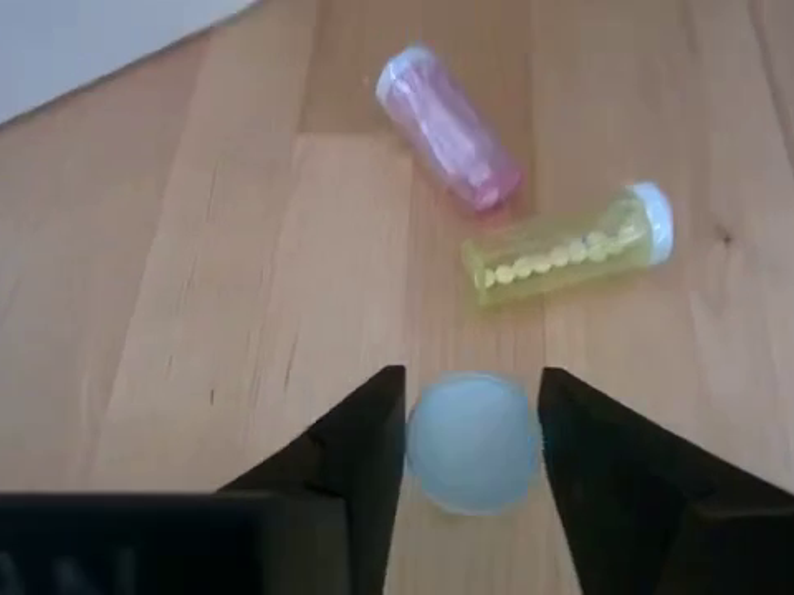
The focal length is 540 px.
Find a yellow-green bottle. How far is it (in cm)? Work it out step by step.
Position in the image: (530, 258)
Opposite edges: (472, 281), (670, 215)
Size in pixels = √((670 − 472)² + (281 − 215)²) = 209 px
Physical size ≈ 6.4 cm
Distance = focal length × physical size / size in pixels = 540 × 6.4 / 209 = 16.5 cm
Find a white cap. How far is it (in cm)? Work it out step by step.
Position in the image: (655, 200)
Opposite edges: (645, 182), (667, 259)
Size in pixels = √((667 − 645)² + (259 − 182)²) = 80 px
Physical size ≈ 2.5 cm
Distance = focal length × physical size / size in pixels = 540 × 2.5 / 80 = 16.9 cm
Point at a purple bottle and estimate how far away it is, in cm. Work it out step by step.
Position in the image: (424, 99)
Opposite edges: (392, 58), (500, 202)
Size in pixels = √((500 − 392)² + (202 − 58)²) = 180 px
Physical size ≈ 6.6 cm
Distance = focal length × physical size / size in pixels = 540 × 6.6 / 180 = 19.8 cm
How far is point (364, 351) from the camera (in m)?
0.175
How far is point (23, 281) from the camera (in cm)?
19.2
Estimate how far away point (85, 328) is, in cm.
18.3
